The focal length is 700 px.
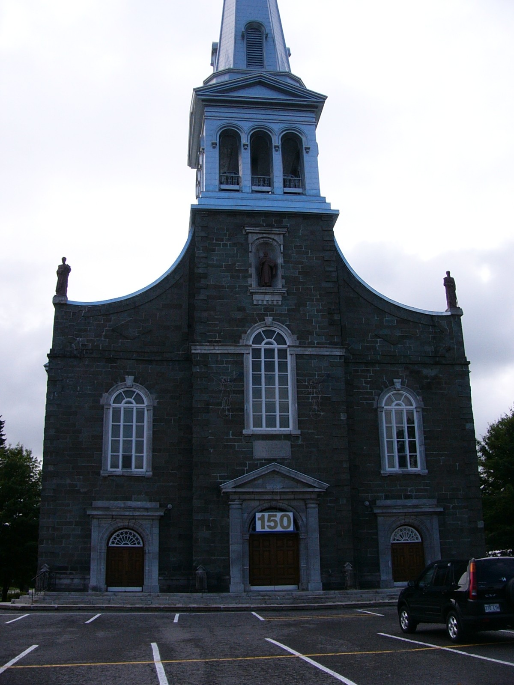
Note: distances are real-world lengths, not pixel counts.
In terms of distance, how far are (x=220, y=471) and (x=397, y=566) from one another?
24.0 feet

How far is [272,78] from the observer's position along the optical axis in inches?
1177

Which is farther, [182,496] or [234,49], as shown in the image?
[234,49]

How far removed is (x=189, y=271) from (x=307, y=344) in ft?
18.5

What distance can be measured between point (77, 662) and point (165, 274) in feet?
60.1

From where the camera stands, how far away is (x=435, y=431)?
26.8 meters

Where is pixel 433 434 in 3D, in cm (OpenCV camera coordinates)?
(675, 353, 2677)

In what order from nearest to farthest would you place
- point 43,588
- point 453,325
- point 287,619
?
point 287,619 < point 43,588 < point 453,325

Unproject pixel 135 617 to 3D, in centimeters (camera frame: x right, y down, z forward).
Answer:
(-316, 718, 1827)

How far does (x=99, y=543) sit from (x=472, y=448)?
1423 centimetres

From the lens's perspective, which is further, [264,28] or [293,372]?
[264,28]

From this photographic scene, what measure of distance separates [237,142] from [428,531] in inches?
704

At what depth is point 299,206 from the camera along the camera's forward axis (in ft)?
93.3

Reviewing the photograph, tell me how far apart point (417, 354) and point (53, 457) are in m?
14.3

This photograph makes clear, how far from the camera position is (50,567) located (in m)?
23.5

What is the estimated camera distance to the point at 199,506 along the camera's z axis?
24.0 meters

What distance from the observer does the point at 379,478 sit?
25.9 meters

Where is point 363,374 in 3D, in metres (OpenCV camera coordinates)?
(4.12, 1.23, 27.06)

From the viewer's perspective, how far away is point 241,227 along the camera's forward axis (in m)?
27.8

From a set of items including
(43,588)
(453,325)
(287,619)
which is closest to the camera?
(287,619)

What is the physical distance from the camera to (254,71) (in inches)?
1211

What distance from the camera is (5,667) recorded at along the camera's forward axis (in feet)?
34.4
